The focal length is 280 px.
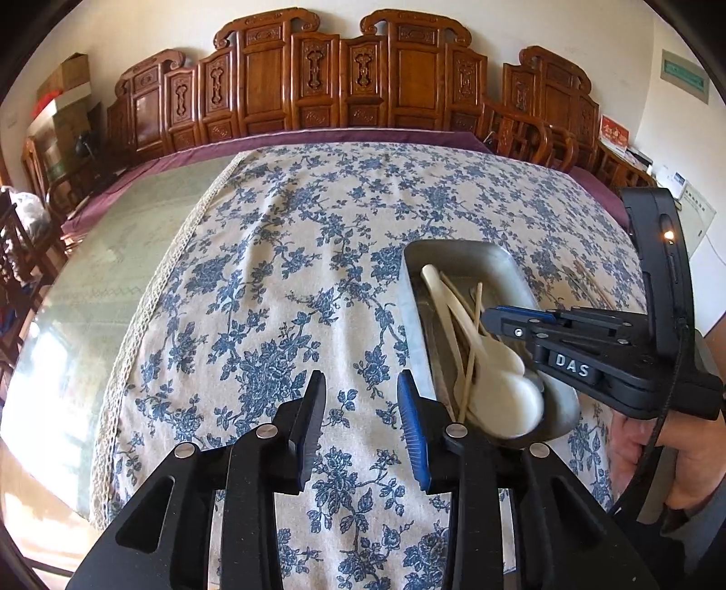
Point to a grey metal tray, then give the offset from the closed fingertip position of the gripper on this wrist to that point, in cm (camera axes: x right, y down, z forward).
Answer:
(458, 253), offset (10.4, -9.4, 15.4)

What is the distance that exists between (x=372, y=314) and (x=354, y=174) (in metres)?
0.326

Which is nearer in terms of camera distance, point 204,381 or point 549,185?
point 204,381

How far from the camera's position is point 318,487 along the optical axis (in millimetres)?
175

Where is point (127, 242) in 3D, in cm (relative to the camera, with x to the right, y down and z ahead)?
(-43.3, -12.3, 36.8)

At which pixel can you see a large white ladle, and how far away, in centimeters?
[504, 395], 20.0 centimeters

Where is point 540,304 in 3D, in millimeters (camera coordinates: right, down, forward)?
(217, -6, 291)

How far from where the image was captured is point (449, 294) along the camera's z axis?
25.3cm

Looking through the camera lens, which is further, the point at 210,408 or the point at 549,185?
the point at 549,185

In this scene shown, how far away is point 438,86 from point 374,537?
147.2 cm

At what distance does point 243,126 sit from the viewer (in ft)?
3.399

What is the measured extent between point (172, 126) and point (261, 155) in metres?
1.035

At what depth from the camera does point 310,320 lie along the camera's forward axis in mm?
271

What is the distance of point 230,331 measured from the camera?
0.260m

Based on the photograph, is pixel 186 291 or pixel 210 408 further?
pixel 186 291

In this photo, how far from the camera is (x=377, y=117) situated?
1.058 m

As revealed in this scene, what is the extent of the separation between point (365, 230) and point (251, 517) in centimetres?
35.4

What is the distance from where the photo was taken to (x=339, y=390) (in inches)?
8.89

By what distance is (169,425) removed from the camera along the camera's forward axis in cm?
19.2
